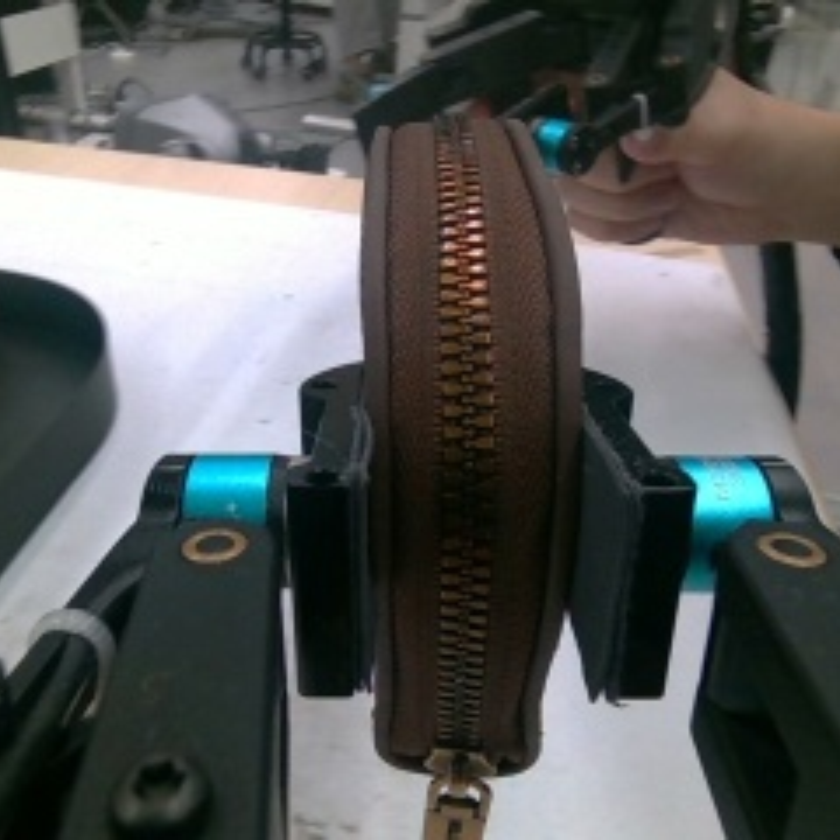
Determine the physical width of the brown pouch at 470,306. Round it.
About 1 inch
